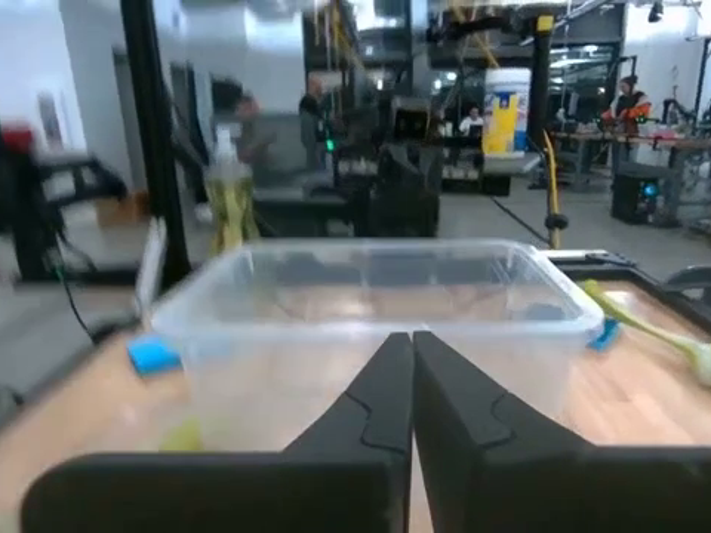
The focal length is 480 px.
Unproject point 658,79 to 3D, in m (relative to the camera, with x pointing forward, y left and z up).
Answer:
(5.078, -3.287, 2.034)

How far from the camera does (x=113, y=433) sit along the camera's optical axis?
412 millimetres

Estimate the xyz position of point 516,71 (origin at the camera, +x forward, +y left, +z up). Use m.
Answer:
(1.142, -0.388, 0.469)

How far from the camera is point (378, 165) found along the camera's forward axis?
59.4cm

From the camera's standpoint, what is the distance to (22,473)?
1.203 ft

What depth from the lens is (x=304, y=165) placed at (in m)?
2.062

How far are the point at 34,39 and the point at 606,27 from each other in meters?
5.965

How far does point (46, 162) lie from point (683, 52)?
238.10 inches

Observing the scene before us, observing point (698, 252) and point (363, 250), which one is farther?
point (698, 252)

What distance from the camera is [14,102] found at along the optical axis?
4.538 metres

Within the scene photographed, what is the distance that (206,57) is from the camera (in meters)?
5.601

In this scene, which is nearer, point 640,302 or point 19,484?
point 19,484

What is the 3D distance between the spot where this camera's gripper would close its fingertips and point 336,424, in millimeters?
48

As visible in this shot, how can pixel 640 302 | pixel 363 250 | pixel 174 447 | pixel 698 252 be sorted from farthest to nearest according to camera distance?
1. pixel 698 252
2. pixel 640 302
3. pixel 363 250
4. pixel 174 447

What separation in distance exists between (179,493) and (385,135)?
0.620 metres

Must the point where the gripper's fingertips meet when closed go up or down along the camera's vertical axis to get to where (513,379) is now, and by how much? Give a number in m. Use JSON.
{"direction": "down", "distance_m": 0.042}

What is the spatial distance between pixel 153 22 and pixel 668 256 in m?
4.100

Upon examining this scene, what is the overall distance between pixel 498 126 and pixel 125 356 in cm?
99.1

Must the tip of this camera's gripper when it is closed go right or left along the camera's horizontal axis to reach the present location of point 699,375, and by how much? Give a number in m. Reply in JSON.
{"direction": "right", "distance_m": 0.319}

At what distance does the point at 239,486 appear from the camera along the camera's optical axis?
0.115 feet

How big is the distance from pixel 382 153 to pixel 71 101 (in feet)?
18.272

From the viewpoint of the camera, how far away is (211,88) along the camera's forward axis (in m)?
5.705

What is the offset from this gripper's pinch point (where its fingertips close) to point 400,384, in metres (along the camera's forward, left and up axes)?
(-0.032, 0.006, 0.000)

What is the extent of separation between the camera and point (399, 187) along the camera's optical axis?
0.577 meters

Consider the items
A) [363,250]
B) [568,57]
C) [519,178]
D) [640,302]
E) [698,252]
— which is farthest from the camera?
[568,57]

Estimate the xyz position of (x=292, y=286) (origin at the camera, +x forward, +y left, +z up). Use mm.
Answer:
(423, 55, -18)

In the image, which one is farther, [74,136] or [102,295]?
[74,136]
